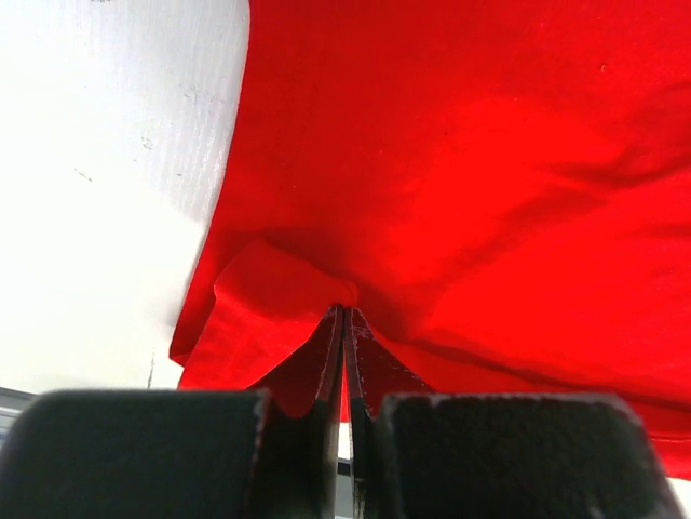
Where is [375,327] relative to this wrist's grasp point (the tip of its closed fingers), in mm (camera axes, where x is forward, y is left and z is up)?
(52, -14, -12)

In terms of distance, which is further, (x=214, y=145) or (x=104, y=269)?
(x=104, y=269)

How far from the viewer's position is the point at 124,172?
0.145 meters

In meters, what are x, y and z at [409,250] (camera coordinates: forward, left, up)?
(0.163, -0.024, 0.006)

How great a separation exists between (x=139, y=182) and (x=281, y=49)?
7.2 centimetres

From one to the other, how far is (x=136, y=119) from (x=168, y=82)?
0.060 feet

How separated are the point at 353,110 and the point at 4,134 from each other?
114 mm

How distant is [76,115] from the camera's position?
130 mm

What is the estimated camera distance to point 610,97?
0.376 ft

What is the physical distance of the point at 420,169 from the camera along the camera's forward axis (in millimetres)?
136

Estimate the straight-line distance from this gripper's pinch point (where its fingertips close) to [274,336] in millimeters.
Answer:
38

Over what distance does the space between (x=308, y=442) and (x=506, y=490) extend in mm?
24

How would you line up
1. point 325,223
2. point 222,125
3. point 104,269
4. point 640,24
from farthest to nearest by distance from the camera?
point 104,269
point 325,223
point 222,125
point 640,24

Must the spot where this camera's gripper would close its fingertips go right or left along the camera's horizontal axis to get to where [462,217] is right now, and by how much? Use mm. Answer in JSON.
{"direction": "right", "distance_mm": 42}

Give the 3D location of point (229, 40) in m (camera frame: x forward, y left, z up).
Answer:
(0.111, 0.031, 0.060)

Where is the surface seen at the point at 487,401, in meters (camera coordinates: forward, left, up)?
(0.033, -0.011, -0.011)

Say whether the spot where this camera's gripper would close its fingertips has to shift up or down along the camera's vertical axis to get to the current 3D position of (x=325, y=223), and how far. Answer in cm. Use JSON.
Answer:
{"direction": "up", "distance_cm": 3.3}

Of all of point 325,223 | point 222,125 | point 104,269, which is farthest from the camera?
point 104,269

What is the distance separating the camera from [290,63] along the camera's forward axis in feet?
0.372

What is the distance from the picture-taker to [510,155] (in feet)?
0.425

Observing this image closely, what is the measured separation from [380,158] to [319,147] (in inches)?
0.78

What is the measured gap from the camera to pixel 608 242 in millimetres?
153

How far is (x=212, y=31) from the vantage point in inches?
4.32

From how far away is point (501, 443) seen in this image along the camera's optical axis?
31 mm

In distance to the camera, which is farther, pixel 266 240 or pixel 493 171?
pixel 266 240

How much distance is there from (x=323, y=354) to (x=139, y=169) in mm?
96
